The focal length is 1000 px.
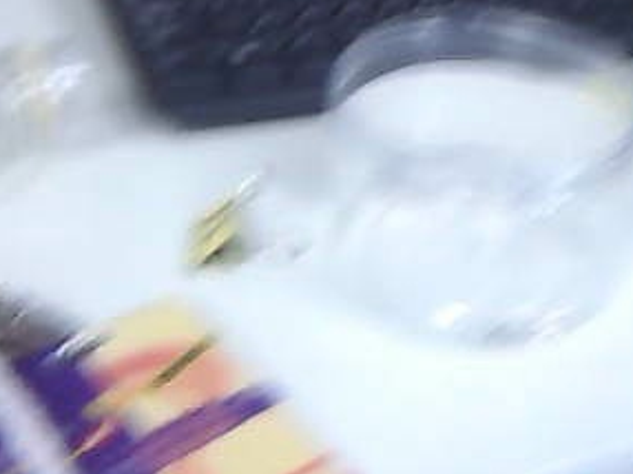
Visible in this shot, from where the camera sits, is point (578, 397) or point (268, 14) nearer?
point (578, 397)

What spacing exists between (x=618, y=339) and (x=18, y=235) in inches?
7.83

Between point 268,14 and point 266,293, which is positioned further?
point 268,14

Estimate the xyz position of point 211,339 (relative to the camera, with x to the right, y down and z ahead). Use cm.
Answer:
(-3.0, 3.0, 30.1)

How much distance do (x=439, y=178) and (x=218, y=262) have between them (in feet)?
0.282

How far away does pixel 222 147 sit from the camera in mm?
395

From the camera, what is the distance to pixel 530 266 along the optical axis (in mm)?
337

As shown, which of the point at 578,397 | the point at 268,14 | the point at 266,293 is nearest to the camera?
the point at 578,397

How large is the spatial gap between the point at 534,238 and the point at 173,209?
127 mm

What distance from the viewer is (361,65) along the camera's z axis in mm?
324

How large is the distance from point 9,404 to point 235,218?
113 mm

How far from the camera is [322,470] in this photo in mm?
265

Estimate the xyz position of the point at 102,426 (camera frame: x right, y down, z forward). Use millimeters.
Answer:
(-54, 49, 276)

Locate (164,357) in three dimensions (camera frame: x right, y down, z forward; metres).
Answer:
(-0.042, 0.034, 0.295)

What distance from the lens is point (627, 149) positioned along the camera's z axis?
28.7 cm

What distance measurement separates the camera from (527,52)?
33.7 cm

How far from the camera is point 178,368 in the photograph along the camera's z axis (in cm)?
29.2

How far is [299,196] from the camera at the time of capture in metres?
0.370

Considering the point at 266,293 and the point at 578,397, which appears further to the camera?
the point at 266,293

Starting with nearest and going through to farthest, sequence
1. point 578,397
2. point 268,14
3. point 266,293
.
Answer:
point 578,397 → point 266,293 → point 268,14

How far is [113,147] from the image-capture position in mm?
393

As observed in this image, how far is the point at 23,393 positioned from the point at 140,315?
42mm

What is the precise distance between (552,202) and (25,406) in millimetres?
148
